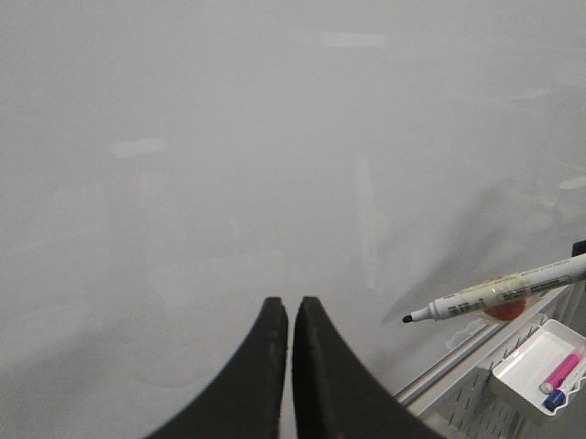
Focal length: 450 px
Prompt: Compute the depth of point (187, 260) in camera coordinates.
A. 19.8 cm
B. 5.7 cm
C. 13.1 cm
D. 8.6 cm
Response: A

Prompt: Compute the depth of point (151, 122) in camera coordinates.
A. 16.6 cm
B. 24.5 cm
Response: A

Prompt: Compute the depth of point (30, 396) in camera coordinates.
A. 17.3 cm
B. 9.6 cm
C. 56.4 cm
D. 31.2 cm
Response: A

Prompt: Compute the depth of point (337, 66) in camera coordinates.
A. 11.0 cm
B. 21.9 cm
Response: B

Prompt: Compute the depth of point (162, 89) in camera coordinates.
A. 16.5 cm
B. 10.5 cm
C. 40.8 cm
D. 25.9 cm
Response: A

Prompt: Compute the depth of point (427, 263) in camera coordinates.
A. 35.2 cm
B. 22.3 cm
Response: A

